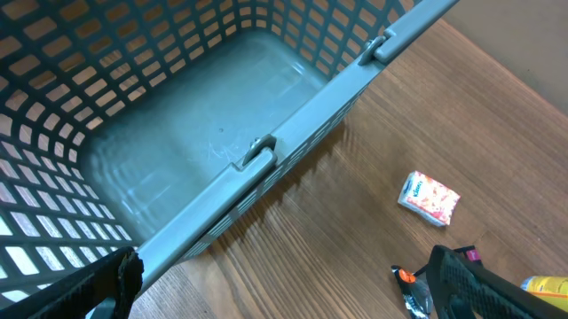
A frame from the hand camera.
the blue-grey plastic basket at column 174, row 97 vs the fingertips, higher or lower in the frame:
Higher.
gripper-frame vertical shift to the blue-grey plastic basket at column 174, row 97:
Down by 3cm.
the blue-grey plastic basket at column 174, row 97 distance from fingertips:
40cm.
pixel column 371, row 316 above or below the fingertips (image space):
Below.
